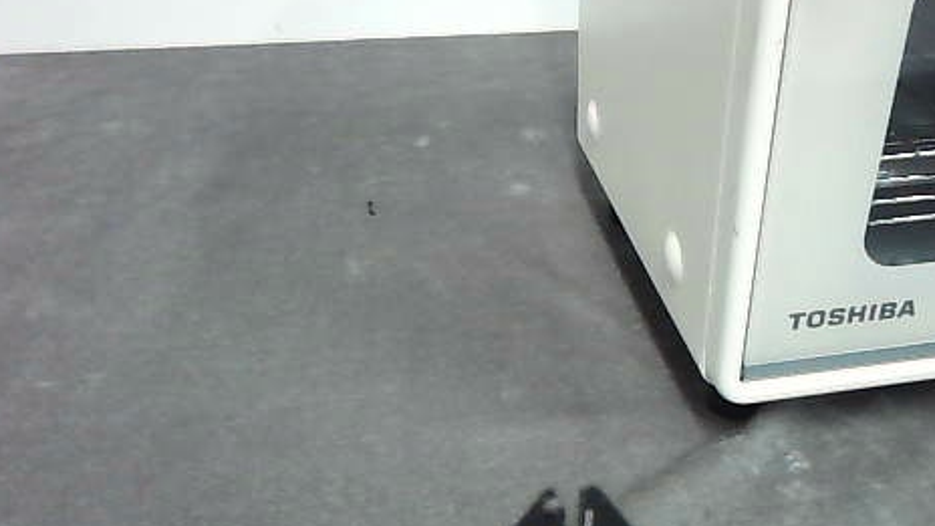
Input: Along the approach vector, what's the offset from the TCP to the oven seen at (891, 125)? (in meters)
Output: Approximately 0.135 meters
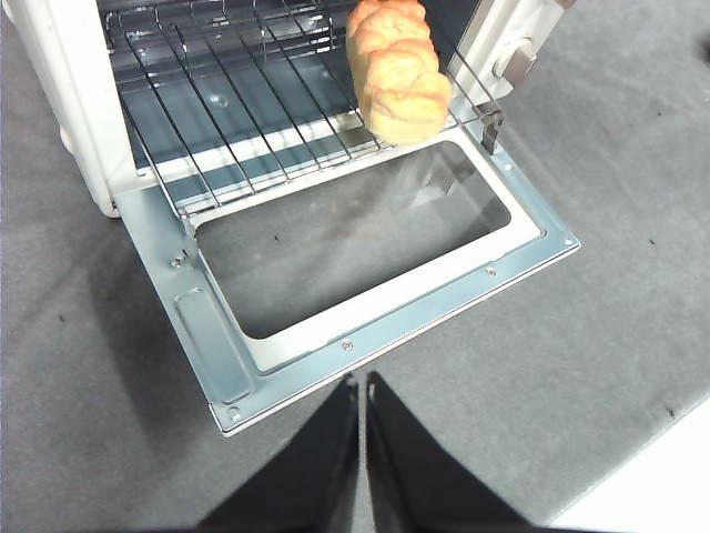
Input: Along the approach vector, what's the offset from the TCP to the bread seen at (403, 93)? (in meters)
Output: Approximately 0.201 meters
